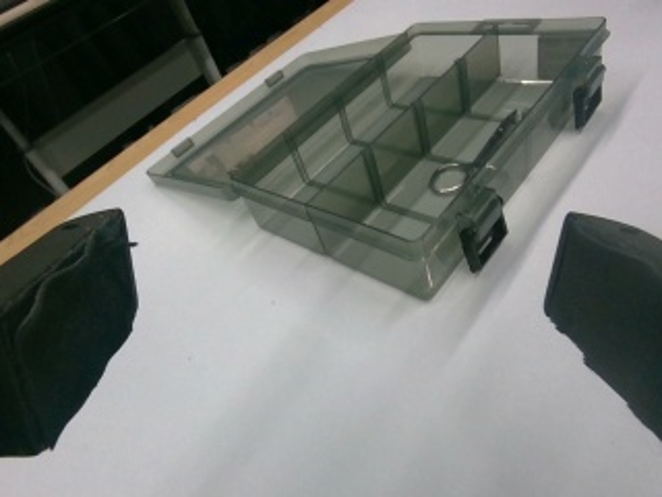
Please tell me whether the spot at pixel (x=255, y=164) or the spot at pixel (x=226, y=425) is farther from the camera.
The spot at pixel (x=255, y=164).
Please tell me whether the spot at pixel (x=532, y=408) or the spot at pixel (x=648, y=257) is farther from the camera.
The spot at pixel (x=532, y=408).
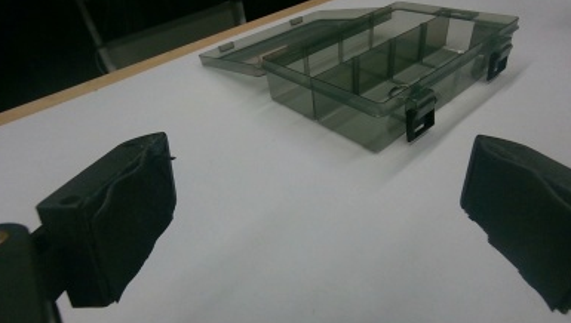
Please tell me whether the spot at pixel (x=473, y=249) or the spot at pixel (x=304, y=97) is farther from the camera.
The spot at pixel (x=304, y=97).
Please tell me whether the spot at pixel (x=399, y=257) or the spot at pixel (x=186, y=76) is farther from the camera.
The spot at pixel (x=186, y=76).
